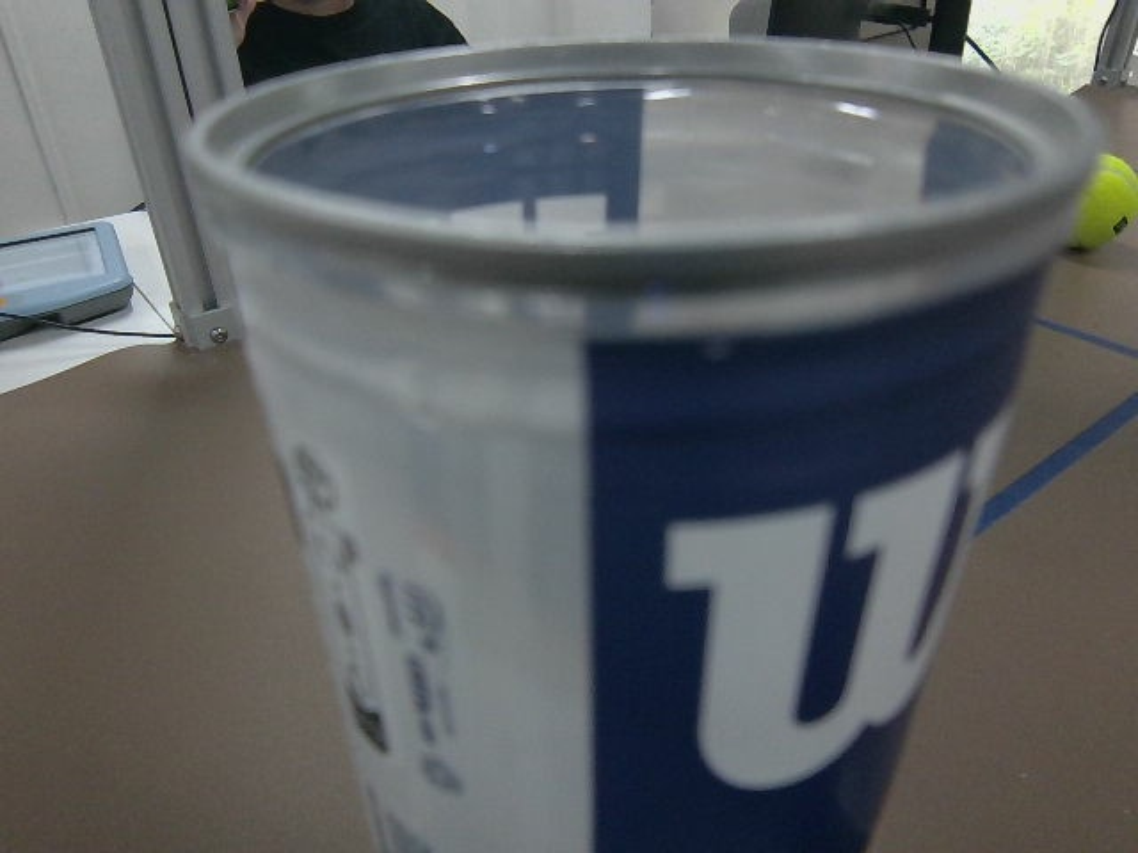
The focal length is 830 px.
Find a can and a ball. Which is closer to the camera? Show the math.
Can: at (669, 502), depth ≈ 10.7 cm
Ball: at (1108, 208), depth ≈ 58.3 cm
Compare the depths: 10.7 < 58.3
Answer: can
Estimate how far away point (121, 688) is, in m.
0.29
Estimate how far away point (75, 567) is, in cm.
34.2
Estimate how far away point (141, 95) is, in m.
0.42
